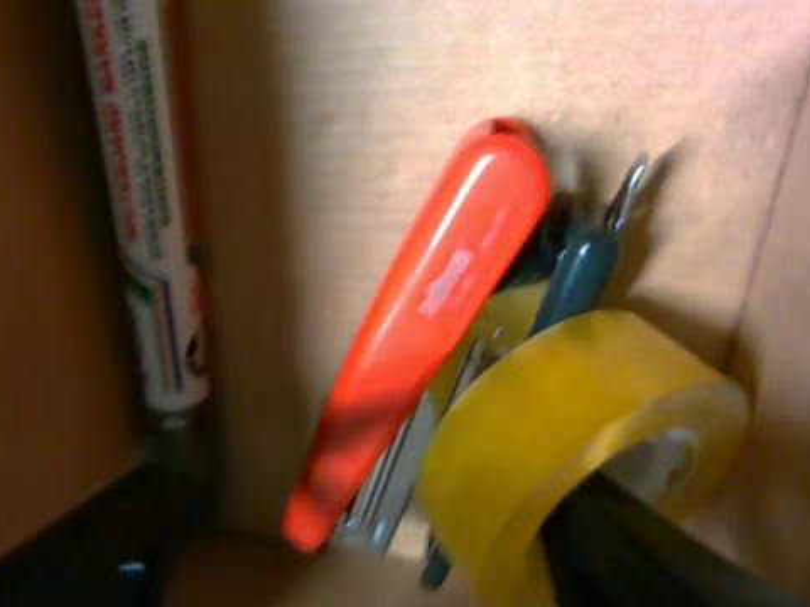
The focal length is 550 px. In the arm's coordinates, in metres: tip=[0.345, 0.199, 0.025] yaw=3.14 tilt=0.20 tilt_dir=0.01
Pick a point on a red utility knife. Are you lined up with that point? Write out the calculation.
Red utility knife: pixel (483, 209)
Going straight down, the gripper lands at: (370, 446)
Offset right in the image: about 0.017 m
Offset up in the image: about 0.049 m
Image right, in the arm's axes = (cos(yaw), sin(yaw)) = (cos(3.14), sin(3.14)) = (-1.000, 0.002)
Image up, in the arm's axes = (-sin(yaw), cos(yaw)) = (-0.002, -1.000)
Move = offset right * image right + offset up * image up = 0.017 * (-1.000, 0.002) + 0.049 * (-0.002, -1.000) = (-0.017, -0.049) m
Target = tip + move = (0.345, 0.199) + (-0.017, -0.049) = (0.328, 0.150) m
Length of the move = sqrt((-0.017)^2 + (-0.049)^2) = 0.052 m
Lined up (within 0.02 m)? 0.052 >= 0.02, so no
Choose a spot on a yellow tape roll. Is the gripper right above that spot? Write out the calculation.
Yellow tape roll: pixel (599, 390)
Going straight down, the gripper lands at: (370, 446)
Offset right in the image: about 0.035 m
Offset up in the image: about 0.028 m
Image right, in the arm's axes = (cos(yaw), sin(yaw)) = (cos(3.14), sin(3.14)) = (-1.000, 0.002)
Image up, in the arm's axes = (-sin(yaw), cos(yaw)) = (-0.002, -1.000)
Move = offset right * image right + offset up * image up = 0.035 * (-1.000, 0.002) + 0.028 * (-0.002, -1.000) = (-0.035, -0.028) m
Target = tip + move = (0.345, 0.199) + (-0.035, -0.028) = (0.310, 0.171) m
Length of the move = sqrt((-0.035)^2 + (-0.028)^2) = 0.045 m
Lined up (within 0.02 m)? 0.045 >= 0.02, so no
